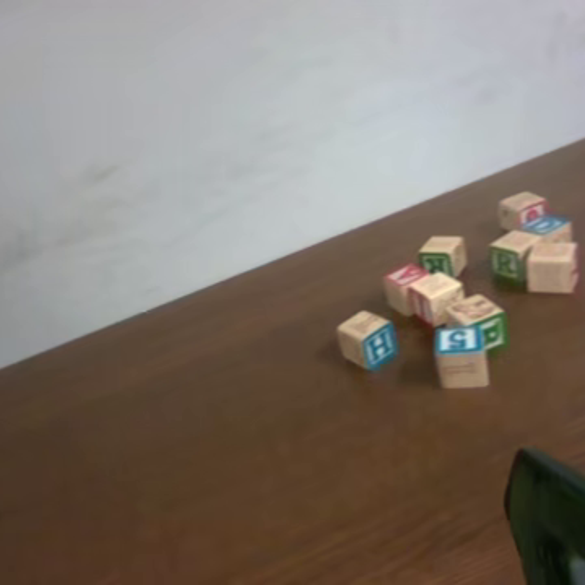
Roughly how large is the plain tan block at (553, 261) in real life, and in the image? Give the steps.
Physical size ≈ 3.7 cm
Edge pixels: (553, 244), (553, 291)
Size in the image = 291 - 244 = 47 px
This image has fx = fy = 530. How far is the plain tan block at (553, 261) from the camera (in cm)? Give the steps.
Distance from the camera = focal length * physical size / size in the image = 530 * 3.7 / 47 = 41.7 cm
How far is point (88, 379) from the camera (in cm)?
54.2
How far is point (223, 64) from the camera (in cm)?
54.5
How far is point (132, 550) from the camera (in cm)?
33.2
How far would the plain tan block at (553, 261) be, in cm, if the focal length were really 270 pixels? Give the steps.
Distance from the camera = focal length * physical size / size in the image = 270 * 3.7 / 47 = 21.3 cm
